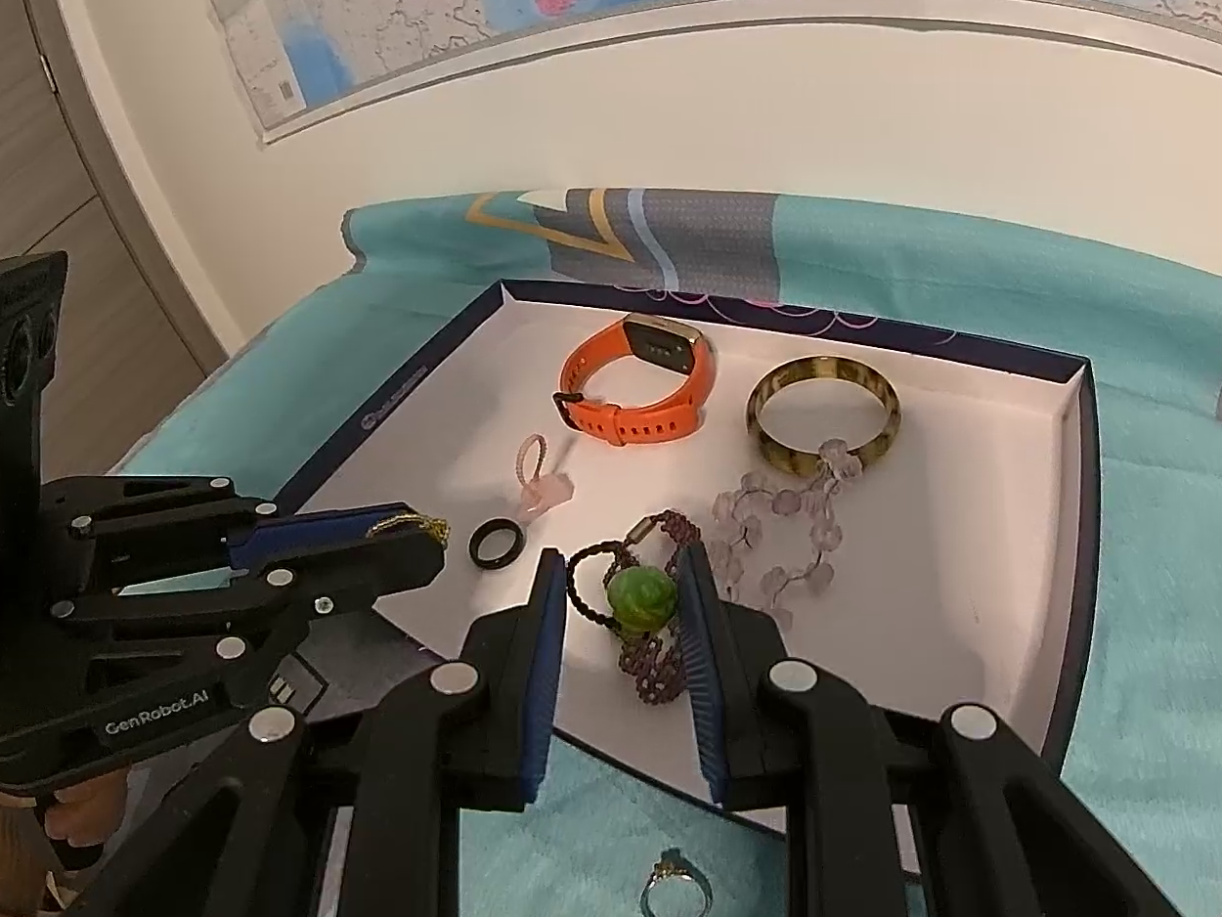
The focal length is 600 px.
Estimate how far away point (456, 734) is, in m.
0.071
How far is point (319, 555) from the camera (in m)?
0.141
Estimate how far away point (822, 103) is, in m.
0.252
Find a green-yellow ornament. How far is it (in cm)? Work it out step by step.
Pixel: (643, 595)
Endpoints: (642, 565), (642, 633)
Size in the image = 633 - 565 = 68 px
Real size ≈ 1.4 cm
Distance = focal length * real size / size in the image = 600 * 1.4 / 68 = 12.4 cm
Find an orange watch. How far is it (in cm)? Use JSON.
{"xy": [654, 339], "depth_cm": 26.8}
